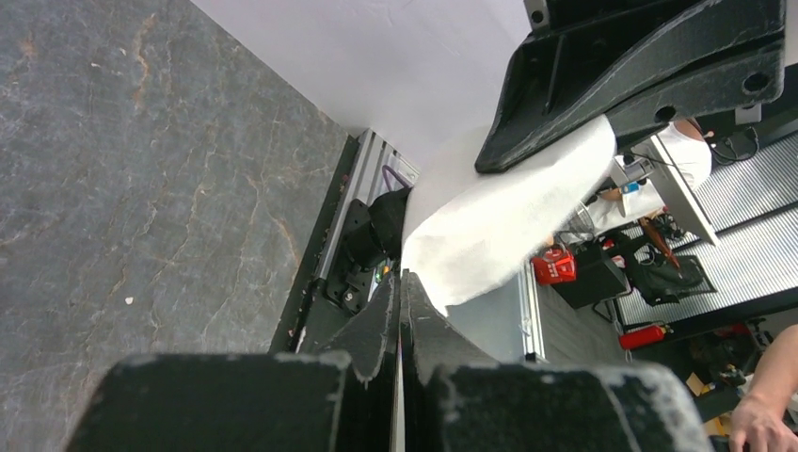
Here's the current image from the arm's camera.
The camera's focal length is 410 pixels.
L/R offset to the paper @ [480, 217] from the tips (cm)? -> Right 3.0 cm
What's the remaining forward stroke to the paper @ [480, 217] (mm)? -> 20 mm
